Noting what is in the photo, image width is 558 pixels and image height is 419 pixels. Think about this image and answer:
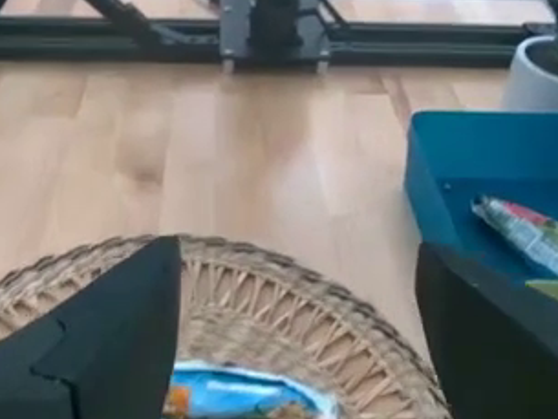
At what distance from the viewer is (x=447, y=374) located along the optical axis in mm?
95

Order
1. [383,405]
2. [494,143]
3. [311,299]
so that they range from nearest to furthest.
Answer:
1. [383,405]
2. [311,299]
3. [494,143]

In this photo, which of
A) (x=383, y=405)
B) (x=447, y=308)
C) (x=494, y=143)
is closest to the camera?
(x=447, y=308)

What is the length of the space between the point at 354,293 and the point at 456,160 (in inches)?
6.82

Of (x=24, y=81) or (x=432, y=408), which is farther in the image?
(x=24, y=81)

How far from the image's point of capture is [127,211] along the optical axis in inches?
19.60

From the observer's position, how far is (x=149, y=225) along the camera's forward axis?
0.487 m

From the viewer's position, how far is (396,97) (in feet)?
2.146

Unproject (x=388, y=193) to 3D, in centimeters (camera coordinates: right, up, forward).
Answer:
(9.9, 1.6, 54.0)

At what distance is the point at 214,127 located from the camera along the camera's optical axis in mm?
594

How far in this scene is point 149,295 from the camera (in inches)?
3.17

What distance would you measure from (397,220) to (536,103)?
0.623ft

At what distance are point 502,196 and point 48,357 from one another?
0.531m

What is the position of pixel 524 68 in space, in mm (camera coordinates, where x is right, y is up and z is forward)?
(237, 137, 574)

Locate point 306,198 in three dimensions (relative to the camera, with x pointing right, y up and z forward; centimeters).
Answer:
(2.4, 1.1, 52.8)

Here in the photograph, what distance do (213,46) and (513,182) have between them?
13.92 inches

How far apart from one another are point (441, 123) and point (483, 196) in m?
0.072

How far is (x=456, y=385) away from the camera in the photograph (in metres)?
0.092

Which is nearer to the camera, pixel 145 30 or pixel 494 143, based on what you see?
pixel 494 143

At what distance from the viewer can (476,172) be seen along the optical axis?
55.2 cm

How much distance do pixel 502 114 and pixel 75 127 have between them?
0.403 meters

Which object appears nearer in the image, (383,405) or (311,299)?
(383,405)

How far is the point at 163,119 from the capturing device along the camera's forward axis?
1.955 ft
